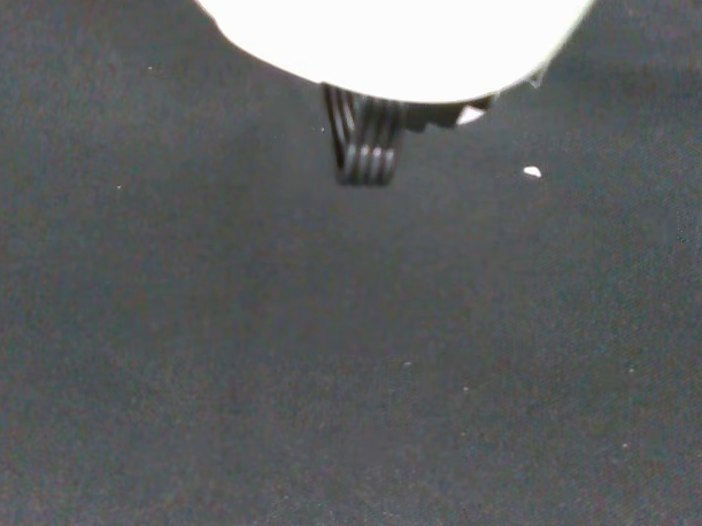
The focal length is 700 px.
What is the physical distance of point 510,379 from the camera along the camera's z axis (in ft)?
0.555

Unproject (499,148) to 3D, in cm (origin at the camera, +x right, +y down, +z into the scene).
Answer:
(3.8, -3.0, 18.2)

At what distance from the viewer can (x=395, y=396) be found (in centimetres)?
17.0

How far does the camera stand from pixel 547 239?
17.6 centimetres

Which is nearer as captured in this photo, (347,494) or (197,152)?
(347,494)

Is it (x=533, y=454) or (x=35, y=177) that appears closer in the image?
(x=533, y=454)

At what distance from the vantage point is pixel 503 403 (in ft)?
0.552

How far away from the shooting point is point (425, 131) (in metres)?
0.184

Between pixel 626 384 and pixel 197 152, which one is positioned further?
pixel 197 152

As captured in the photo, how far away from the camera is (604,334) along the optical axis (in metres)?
0.170

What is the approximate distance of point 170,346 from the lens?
0.580 feet

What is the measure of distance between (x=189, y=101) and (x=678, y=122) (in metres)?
0.128

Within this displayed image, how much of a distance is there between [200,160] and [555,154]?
0.304 feet

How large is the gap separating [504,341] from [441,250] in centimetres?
2.7

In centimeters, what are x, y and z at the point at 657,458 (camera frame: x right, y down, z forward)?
(7.1, 4.5, 16.3)

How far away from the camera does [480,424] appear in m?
0.167

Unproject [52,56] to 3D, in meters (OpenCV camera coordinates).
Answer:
(-0.083, -0.057, 0.197)

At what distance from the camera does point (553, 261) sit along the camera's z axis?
17.5 centimetres

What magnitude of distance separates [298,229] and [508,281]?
0.180ft

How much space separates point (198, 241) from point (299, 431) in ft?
0.181

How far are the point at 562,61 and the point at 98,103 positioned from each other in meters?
0.125
